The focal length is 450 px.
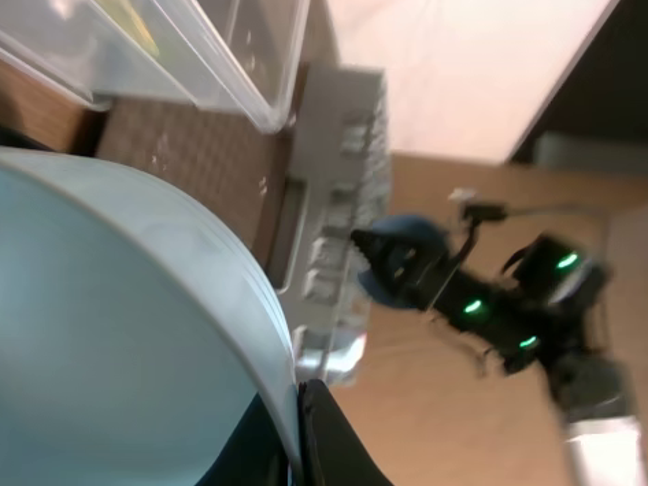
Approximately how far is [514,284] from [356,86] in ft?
1.039

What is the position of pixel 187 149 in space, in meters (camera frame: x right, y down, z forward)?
(-0.104, -0.071, 0.330)

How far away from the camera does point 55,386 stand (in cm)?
12.9

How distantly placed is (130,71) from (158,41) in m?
0.043

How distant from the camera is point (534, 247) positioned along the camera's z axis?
440 millimetres

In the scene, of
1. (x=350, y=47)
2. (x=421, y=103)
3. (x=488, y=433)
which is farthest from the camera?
(x=488, y=433)

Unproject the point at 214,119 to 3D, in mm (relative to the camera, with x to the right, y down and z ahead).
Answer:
(-92, -103, 366)

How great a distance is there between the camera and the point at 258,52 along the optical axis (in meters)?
0.201

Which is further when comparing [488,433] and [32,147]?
[488,433]

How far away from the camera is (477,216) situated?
1.501 ft

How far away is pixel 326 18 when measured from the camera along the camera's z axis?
2.149 feet

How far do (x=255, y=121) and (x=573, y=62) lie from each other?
0.808 m

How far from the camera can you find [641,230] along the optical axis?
44.27 inches

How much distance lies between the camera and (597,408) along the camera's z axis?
0.405 meters

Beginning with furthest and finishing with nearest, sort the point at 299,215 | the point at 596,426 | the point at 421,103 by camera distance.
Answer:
1. the point at 421,103
2. the point at 299,215
3. the point at 596,426

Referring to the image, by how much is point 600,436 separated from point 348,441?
44.2 centimetres

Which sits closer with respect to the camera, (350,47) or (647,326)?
(350,47)

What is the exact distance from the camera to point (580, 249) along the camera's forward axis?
42.2cm

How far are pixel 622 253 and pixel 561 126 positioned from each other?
0.344 meters

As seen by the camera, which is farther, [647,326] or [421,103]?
[647,326]

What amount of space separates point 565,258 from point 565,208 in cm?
81.2

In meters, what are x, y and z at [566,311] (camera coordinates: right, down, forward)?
(0.219, 0.062, 0.421)

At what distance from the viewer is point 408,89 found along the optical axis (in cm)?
87.7
